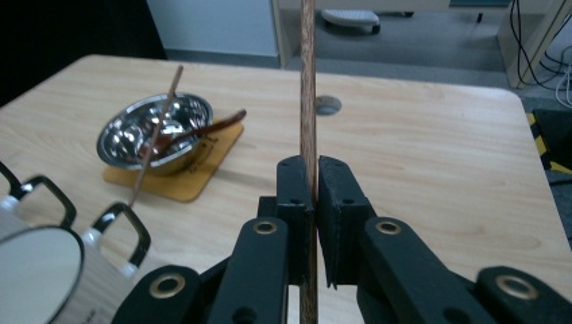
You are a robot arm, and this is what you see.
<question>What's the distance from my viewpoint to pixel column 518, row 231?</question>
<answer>25.9 cm</answer>
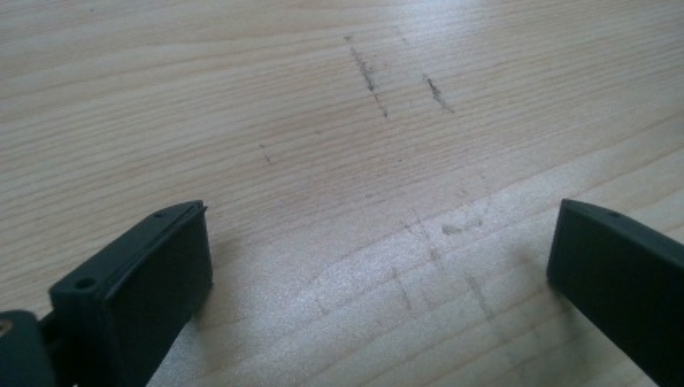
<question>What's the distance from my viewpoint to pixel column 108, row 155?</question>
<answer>11.4 cm</answer>
